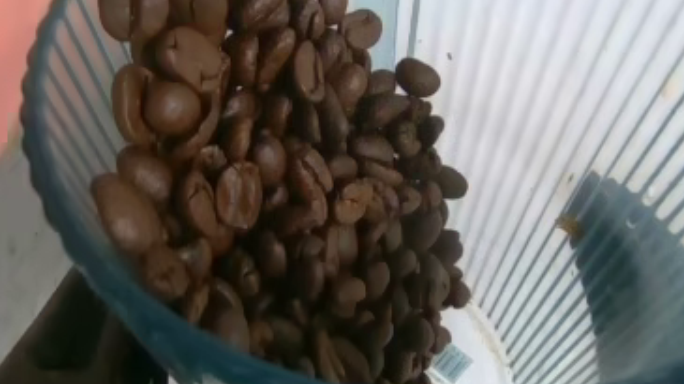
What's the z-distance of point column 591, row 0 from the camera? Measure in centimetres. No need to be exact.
12 cm
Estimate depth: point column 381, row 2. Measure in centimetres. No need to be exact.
14 cm
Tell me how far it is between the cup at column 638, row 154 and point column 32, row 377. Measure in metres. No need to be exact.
0.11 m
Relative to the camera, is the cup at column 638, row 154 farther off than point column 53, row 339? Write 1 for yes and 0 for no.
1
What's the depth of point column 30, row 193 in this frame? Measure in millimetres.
223 mm
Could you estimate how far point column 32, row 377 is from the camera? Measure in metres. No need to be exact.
0.08 m
